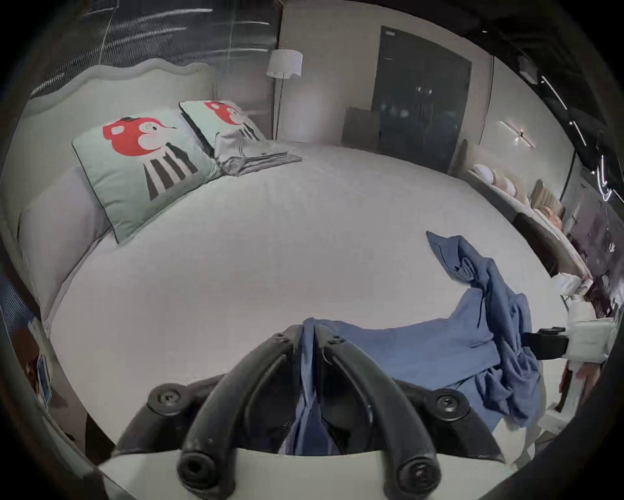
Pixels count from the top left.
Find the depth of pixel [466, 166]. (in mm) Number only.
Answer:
1909
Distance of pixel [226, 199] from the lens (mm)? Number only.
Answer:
429
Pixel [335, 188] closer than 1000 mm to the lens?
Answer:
Yep.
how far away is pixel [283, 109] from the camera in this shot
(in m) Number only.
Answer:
2.080
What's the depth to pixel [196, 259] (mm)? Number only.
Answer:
271
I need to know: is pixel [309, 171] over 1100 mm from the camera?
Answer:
Nope.
